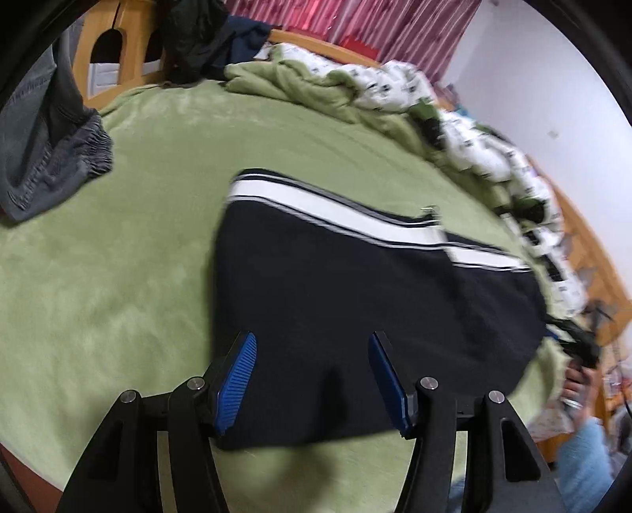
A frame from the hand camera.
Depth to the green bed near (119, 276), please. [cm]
15.5 centimeters
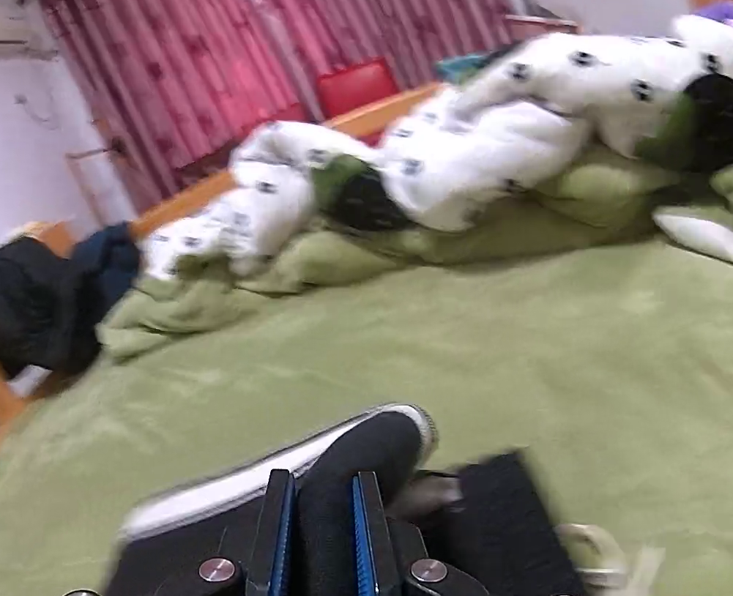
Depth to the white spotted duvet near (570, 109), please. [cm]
50.5 centimeters
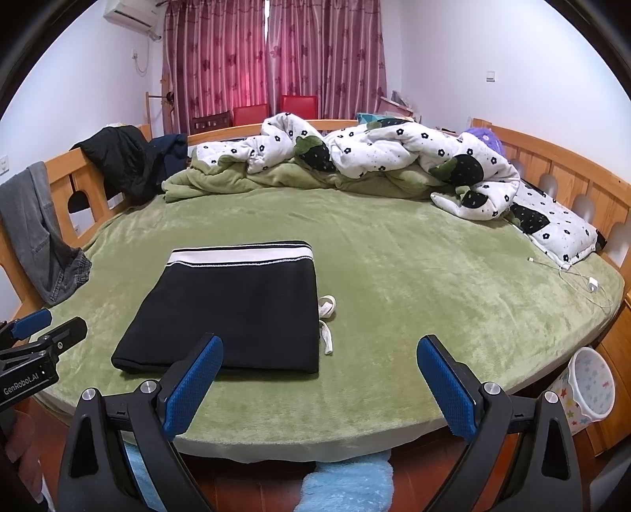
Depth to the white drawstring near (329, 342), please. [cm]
33.8 centimeters
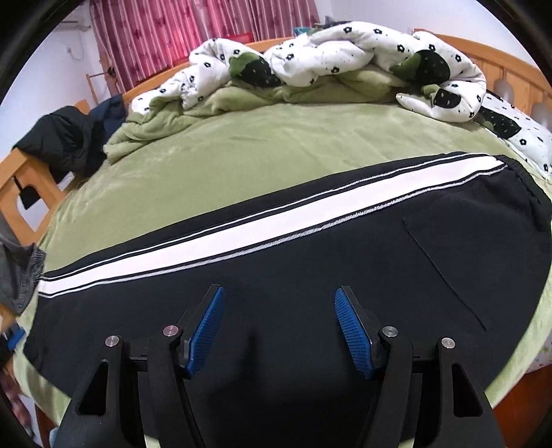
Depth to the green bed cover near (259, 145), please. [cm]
40.0 centimeters
